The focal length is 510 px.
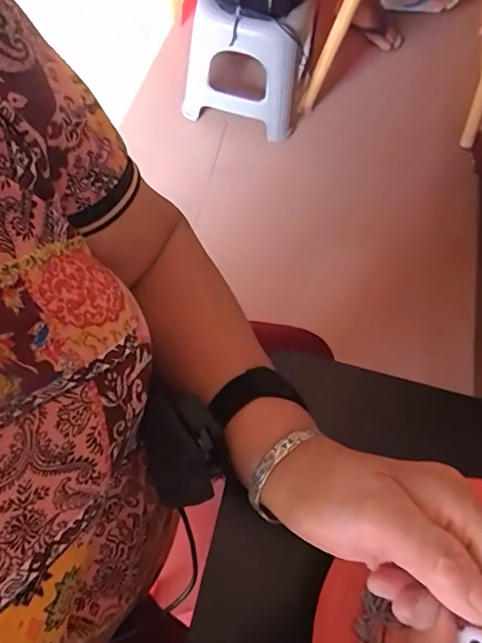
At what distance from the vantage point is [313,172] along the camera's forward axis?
1.691 metres

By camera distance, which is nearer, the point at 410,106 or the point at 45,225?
the point at 45,225

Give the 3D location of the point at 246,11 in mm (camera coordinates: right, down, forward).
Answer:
(10, -700, 1136)

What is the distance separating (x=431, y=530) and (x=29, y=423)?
176 millimetres

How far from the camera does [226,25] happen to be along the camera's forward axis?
46.16 inches

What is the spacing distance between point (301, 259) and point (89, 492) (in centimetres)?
146.1

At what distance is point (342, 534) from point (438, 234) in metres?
1.419

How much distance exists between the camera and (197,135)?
1.660m

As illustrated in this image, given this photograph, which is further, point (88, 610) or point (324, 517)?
point (88, 610)

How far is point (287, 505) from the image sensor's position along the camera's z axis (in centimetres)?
24.8

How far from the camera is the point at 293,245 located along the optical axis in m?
1.686

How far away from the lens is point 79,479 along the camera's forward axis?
0.244 meters

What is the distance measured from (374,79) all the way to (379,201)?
398 mm

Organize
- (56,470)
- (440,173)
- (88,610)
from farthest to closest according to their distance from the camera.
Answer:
(440,173) > (88,610) > (56,470)

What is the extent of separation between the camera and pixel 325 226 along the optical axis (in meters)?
1.661

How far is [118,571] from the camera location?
0.317m

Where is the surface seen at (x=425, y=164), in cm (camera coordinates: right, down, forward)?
(54.3, -46.5, 153.2)

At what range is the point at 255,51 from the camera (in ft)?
3.941

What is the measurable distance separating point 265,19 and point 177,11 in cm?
50.3

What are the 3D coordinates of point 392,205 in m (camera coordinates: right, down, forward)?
(0.462, -0.357, 1.586)

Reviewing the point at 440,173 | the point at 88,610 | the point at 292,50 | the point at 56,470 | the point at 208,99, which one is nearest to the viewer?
the point at 56,470

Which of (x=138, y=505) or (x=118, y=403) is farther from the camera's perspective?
(x=138, y=505)

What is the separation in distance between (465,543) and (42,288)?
213 mm
